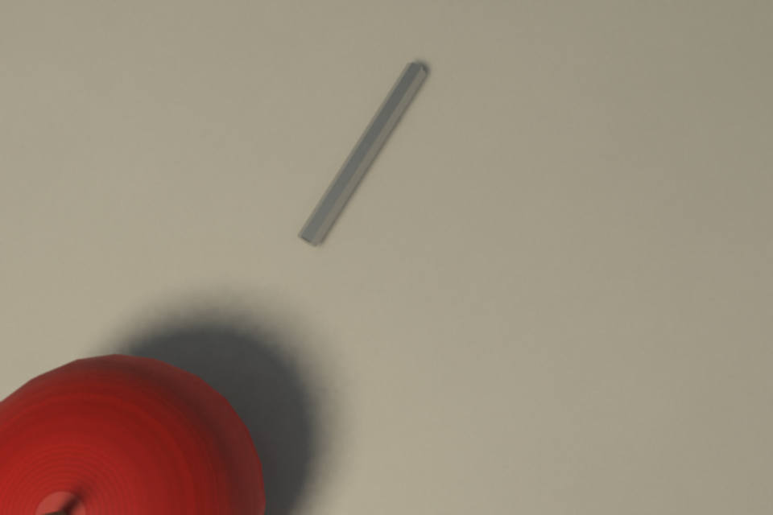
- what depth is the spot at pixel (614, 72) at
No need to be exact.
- ~0.23 metres.
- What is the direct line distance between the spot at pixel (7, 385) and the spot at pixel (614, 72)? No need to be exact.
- ~0.17 metres.
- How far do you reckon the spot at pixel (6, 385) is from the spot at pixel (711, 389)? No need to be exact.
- ~0.17 metres.
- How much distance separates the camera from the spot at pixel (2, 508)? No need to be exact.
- ~0.15 metres.
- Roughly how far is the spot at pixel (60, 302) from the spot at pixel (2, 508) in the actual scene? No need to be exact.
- ~0.07 metres.
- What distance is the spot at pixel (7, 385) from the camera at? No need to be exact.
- ~0.21 metres.
